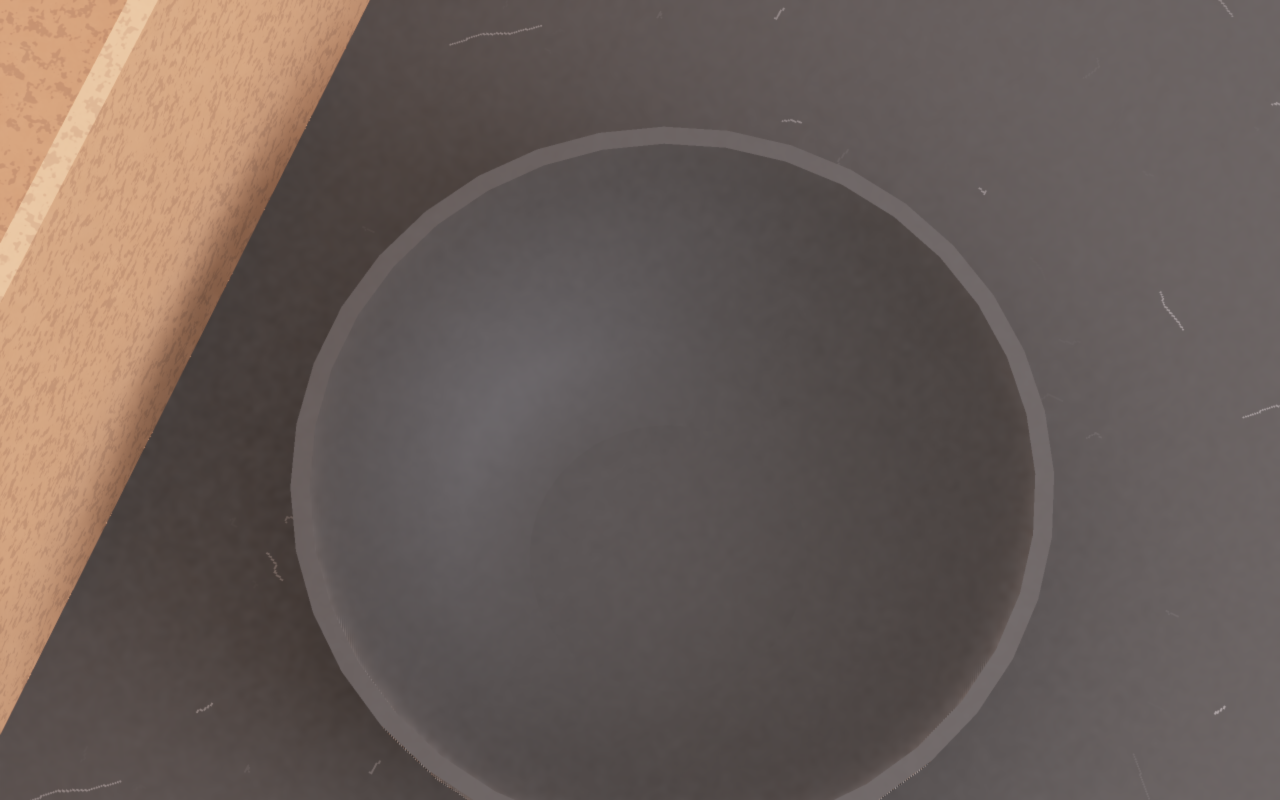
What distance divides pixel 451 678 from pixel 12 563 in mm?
76

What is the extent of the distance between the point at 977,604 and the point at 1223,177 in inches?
3.96

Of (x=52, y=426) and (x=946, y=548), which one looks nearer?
(x=52, y=426)

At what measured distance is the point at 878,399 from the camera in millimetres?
702

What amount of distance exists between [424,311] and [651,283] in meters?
0.041

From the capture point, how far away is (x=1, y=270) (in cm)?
59.4

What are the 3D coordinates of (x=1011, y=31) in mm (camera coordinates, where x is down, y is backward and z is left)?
(-65, -739, -66)

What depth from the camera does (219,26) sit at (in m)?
0.647

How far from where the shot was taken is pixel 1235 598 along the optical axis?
706mm

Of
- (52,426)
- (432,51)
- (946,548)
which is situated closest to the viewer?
(52,426)

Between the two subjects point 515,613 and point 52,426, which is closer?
point 52,426

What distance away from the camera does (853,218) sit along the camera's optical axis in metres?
0.686

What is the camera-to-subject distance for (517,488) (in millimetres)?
706

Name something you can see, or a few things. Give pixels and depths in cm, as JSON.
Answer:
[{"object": "bowl", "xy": [672, 479], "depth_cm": 70.7}]

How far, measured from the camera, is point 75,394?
0.654 metres

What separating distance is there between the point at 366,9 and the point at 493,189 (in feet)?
0.242

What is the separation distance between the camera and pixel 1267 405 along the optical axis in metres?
0.717

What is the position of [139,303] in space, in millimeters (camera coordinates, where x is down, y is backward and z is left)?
(-15, -669, 80)
